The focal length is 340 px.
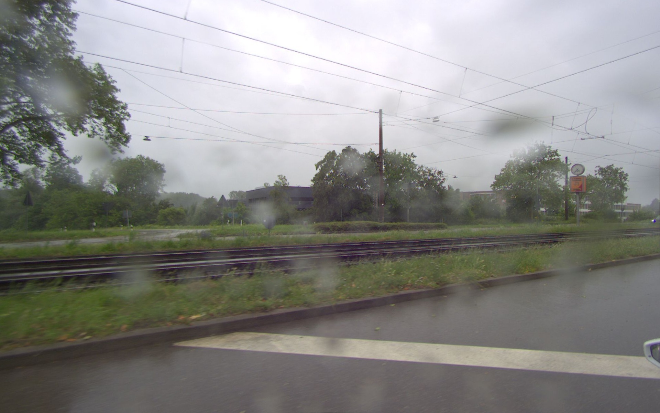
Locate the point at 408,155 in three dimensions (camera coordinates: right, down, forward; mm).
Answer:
(12638, -8589, 56300)

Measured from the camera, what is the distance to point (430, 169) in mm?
54063

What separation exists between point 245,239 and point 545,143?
199 ft

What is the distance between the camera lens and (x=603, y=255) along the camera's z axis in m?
9.73

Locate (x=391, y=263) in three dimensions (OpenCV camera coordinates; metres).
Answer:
(1.27, 1.12, 7.23)

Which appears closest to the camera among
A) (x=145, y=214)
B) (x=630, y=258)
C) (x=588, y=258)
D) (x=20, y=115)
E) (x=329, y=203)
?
(x=588, y=258)

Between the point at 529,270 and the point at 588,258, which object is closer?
the point at 529,270

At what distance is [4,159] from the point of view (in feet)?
82.5

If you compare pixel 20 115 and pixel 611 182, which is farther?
pixel 611 182

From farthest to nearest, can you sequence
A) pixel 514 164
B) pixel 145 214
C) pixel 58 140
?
pixel 145 214, pixel 514 164, pixel 58 140

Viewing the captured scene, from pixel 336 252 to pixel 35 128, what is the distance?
25838 mm

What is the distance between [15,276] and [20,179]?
26.6 meters

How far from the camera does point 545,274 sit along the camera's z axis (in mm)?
7716

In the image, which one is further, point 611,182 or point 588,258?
point 611,182

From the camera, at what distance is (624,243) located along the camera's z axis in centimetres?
1119

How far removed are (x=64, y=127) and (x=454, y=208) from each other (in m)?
50.2

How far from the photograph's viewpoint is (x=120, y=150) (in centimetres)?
2604

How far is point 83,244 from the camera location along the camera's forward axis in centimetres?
1048

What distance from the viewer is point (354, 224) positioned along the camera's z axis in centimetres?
3033

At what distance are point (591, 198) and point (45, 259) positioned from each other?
8419 centimetres

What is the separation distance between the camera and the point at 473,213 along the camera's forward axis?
60.9m

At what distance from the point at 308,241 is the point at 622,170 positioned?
3129 inches

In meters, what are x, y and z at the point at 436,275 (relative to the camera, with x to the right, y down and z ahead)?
(1.93, 1.19, 6.31)
